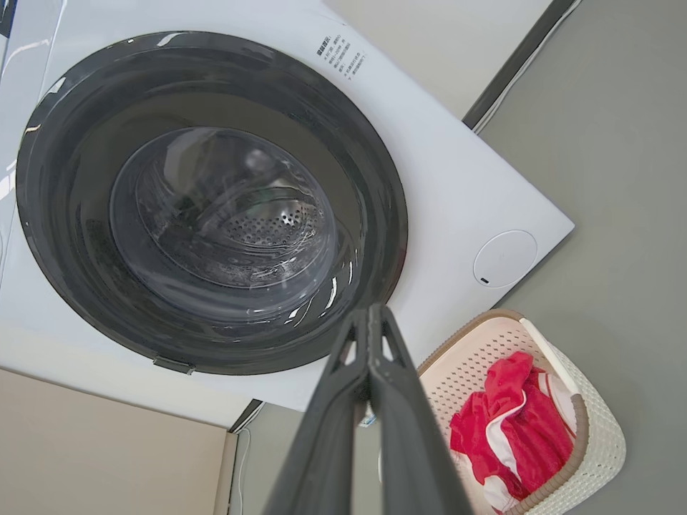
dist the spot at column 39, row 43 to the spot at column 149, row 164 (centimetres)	16.2
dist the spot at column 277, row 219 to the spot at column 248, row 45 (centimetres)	24.3
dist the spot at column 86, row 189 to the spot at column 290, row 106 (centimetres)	29.3
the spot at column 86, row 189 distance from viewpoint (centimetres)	47.0
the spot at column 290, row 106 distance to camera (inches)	16.0
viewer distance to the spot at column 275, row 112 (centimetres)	41.3
